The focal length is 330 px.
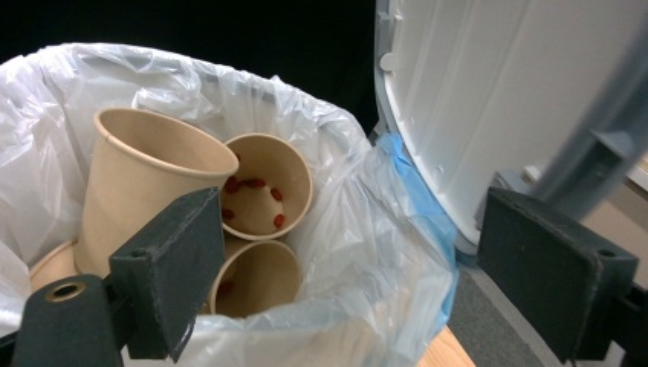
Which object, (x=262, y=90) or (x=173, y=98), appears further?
(x=262, y=90)

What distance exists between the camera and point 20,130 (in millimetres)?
152

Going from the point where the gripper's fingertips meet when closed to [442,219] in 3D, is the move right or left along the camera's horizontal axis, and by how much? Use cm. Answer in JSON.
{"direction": "right", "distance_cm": 4.6}

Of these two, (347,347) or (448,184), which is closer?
(347,347)

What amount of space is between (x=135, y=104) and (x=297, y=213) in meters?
0.13

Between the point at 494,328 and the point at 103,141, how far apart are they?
4.931ft

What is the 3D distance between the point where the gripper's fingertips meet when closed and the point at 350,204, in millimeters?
95

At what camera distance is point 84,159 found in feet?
0.65

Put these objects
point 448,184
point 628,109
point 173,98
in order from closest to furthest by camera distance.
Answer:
point 628,109, point 448,184, point 173,98

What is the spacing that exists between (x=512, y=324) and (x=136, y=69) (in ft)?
5.20

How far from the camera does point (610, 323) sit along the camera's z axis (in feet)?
0.20

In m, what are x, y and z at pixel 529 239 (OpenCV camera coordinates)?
(0.048, 0.013, 0.077)

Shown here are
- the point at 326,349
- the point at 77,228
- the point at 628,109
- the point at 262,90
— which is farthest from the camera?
the point at 262,90

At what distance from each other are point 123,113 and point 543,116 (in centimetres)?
19.9

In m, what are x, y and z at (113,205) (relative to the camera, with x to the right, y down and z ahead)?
(-0.100, 0.011, 0.158)

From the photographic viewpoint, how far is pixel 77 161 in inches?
7.56

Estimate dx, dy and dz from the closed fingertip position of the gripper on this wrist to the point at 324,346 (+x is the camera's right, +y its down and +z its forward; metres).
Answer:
(-0.008, 0.057, 0.017)

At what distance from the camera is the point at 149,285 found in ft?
0.20

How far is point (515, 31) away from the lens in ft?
0.39

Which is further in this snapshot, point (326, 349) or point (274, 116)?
point (274, 116)

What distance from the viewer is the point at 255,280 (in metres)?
0.27

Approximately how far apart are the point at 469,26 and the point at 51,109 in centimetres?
20.7

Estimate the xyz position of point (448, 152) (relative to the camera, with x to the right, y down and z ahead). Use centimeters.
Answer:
(6.2, -1.5, 16.3)

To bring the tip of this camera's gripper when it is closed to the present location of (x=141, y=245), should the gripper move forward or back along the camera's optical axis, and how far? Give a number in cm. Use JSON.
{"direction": "back", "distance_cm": 4.7}

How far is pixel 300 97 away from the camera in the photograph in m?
0.25

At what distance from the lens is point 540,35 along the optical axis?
0.11 m

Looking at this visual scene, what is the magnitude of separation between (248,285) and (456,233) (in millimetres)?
183
